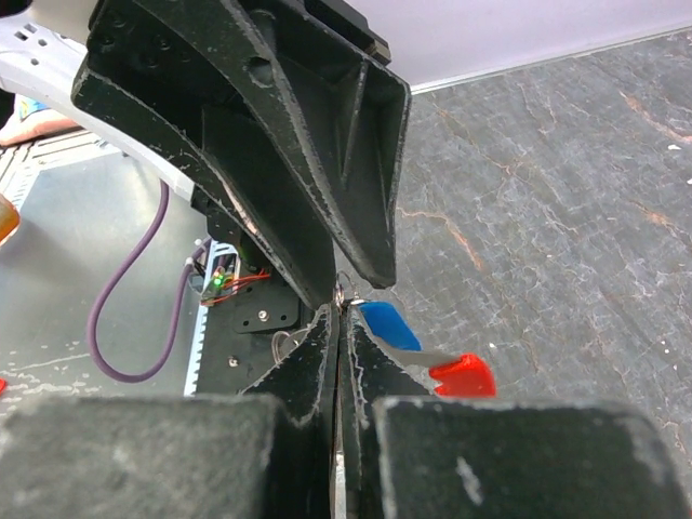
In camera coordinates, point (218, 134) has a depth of 0.169 m.
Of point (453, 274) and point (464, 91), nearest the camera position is point (453, 274).
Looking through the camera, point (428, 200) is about 0.512 m away.
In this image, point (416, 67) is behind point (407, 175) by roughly 0.144 m.
